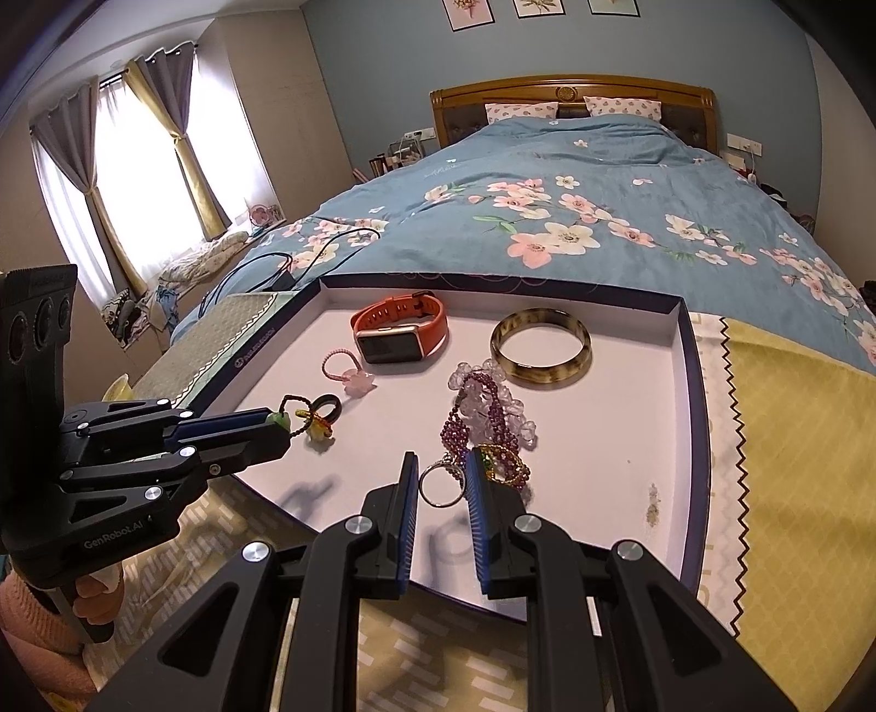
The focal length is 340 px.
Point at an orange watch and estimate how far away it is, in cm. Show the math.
Position in the image: (399, 328)
Edges: (354, 339), (447, 320)
Size in the image = sqrt((447 - 354)^2 + (339 - 320)^2) = 95 px
Actual size ≈ 6.2 cm
Distance from the camera = focal length * actual size / size in the image = 340 * 6.2 / 95 = 22.2 cm
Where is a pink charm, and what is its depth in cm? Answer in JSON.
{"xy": [347, 373], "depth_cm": 21.0}
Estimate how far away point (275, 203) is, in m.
2.01
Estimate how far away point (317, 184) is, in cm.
222.0
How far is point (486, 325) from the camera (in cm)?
23.0
